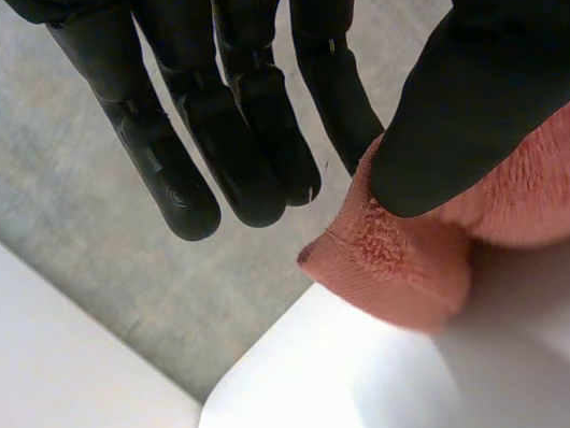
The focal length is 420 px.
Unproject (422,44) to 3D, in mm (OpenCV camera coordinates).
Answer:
(180, -222, 553)

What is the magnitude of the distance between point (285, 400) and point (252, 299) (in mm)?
208

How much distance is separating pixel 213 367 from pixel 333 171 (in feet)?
1.044

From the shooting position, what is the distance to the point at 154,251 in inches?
22.10

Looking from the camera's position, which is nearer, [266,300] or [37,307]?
[37,307]

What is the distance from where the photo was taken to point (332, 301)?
46.9 cm

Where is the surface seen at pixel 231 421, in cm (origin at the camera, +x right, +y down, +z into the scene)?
(-5.7, 22.2, 44.3)

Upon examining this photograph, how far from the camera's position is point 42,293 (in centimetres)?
51.5

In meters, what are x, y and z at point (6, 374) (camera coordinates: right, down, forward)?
(-0.250, 0.145, 0.382)

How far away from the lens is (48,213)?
54.7 cm

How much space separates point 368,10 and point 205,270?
0.398 m

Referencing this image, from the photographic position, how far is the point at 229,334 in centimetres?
58.2

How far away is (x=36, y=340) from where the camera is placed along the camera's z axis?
17.39 inches

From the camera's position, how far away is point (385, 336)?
1.073 feet

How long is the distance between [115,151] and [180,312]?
0.226 m

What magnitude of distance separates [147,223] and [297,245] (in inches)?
7.81

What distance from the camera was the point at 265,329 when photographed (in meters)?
0.583

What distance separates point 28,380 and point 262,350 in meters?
0.255

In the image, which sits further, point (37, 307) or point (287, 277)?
point (287, 277)

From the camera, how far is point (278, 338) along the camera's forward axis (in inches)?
20.70
